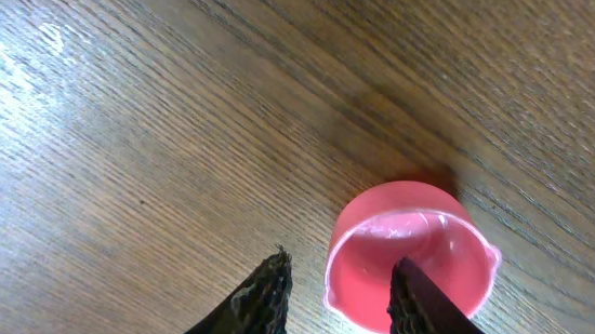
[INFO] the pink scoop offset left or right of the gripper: 2 cm right
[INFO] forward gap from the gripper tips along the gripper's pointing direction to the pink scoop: 2 cm
